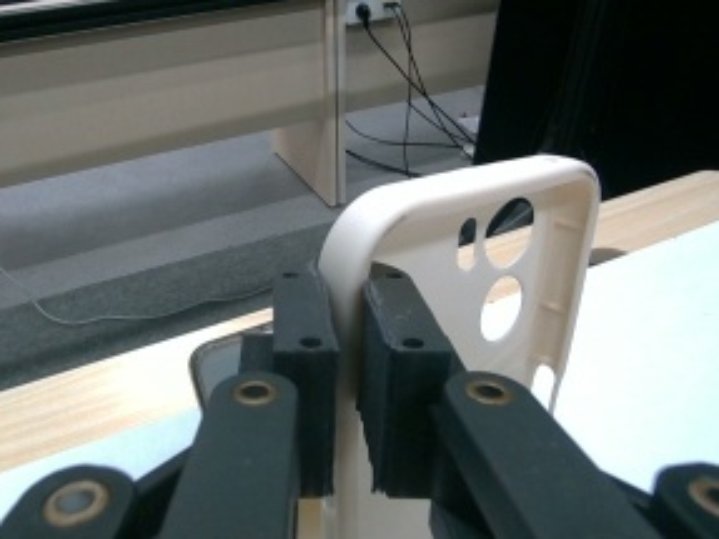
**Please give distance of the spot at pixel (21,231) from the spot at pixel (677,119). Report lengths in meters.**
1.974 meters.

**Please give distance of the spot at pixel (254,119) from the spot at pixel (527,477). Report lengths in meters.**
1.626 meters.

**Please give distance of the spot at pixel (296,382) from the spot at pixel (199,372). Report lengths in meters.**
0.125 meters.

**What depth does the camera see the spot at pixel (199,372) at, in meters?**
0.193 meters.

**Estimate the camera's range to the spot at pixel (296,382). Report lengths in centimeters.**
8.0 centimeters.

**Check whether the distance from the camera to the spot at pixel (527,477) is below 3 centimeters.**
Nope.

